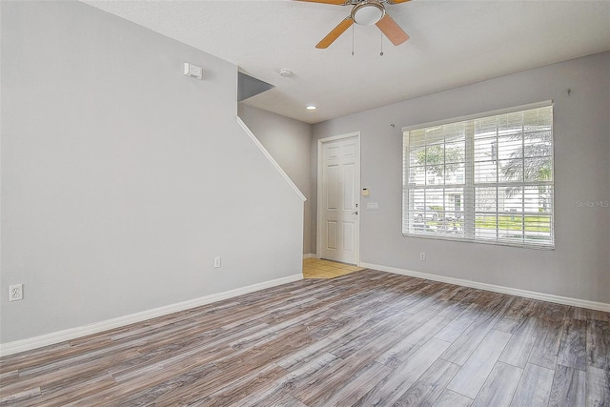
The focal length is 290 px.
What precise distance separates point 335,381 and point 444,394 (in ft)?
2.11

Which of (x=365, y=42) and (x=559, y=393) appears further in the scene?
(x=365, y=42)

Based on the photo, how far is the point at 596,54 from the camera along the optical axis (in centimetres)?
317

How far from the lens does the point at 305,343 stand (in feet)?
7.63

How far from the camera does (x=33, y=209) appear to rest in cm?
223

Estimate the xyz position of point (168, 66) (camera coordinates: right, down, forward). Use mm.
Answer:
(-1397, -1402, 2965)

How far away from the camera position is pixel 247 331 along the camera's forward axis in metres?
2.55

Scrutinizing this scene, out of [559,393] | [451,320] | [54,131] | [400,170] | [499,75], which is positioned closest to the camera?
[559,393]

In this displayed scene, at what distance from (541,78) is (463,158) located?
4.00 ft

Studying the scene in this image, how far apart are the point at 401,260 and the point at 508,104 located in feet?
8.53

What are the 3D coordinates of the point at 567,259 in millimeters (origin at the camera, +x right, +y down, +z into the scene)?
(2976, 637, 3289)

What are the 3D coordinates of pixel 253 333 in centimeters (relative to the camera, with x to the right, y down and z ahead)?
(-45, 112, 252)

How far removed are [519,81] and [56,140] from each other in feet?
16.3

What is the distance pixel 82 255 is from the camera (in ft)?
8.02

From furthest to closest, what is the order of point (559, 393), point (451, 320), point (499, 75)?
point (499, 75), point (451, 320), point (559, 393)

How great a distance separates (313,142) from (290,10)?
3.59m

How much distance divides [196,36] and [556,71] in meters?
4.06

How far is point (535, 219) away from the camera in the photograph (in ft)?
11.5

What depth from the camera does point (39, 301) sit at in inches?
88.8

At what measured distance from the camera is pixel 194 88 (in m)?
3.16

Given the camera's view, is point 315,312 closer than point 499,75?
Yes

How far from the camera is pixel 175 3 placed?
2.45 m

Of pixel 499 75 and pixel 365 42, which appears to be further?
pixel 499 75
